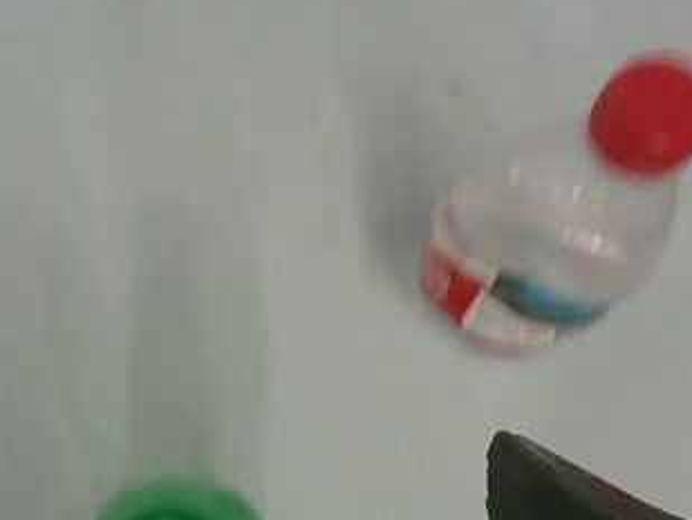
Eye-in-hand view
Who is nearer to the camera, the red cap at (652, 115) or pixel (142, 79)? -> the red cap at (652, 115)
Can you tell how far pixel (440, 328) is from the camera? Answer in centimeters. -> about 40.5cm
Tell me if pixel (101, 48) is nearer to the camera than 30cm. (yes/no) -> no
Please tell me the depth of pixel (616, 288) as seen from the camera. Answer in centimeters. -> about 32.9cm
At what distance from the camera does pixel (424, 218) appear? Answer in centimeters. -> about 42.5cm
From the camera, how far is pixel (81, 146)? Answer in centimeters. -> about 41.6cm
How far does pixel (142, 79) sit from the red cap at (652, 115)? Answer in centimeters. -> about 26.3cm
